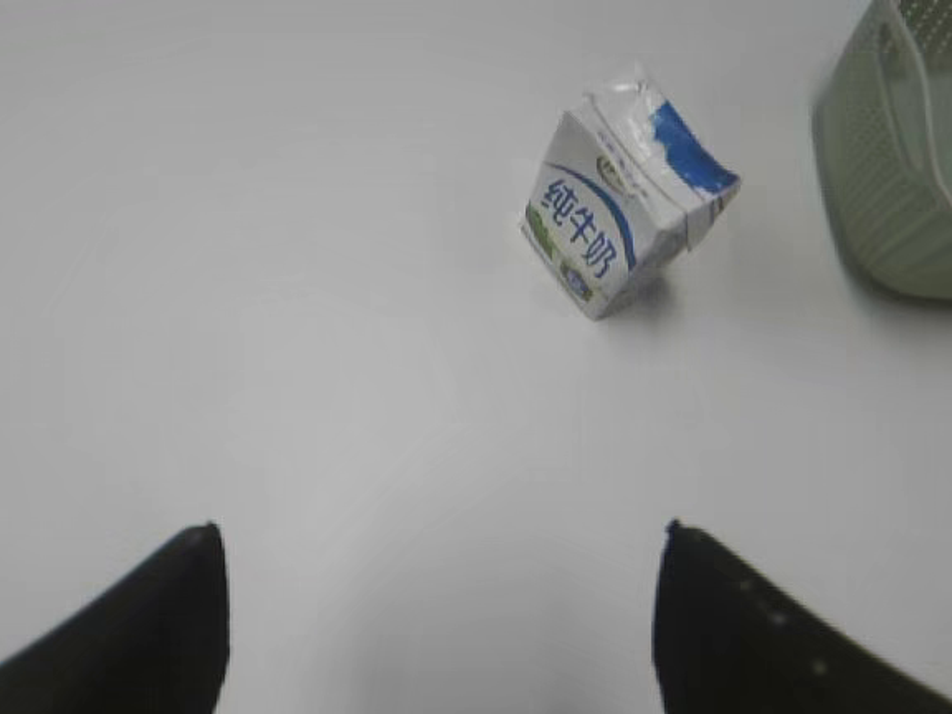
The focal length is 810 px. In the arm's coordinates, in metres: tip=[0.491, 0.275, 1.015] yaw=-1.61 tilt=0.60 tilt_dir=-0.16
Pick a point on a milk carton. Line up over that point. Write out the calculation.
Milk carton: at (630, 190)
Spot straight below the gripper: (388, 578)
Gap right in the picture ~ 0.085 m
Gap up in the picture ~ 0.144 m
Picture right, in the arm's axes = (cos(yaw), sin(yaw)) = (cos(-1.61), sin(-1.61)) = (-0.039, -0.999)
Picture up, in the arm's axes = (-sin(yaw), cos(yaw)) = (0.999, -0.039)
Move = gap right * picture right + gap up * picture up = 0.085 * (-0.039, -0.999) + 0.144 * (0.999, -0.039) = (0.141, -0.091) m
Target = tip + move = (0.491, 0.275) + (0.141, -0.091) = (0.632, 0.184) m
Distance to move = sqrt(0.141**2 + (-0.091)**2) = 0.168 m
Lined up to begin with (within 0.02 m)? 0.168 >= 0.02, so no
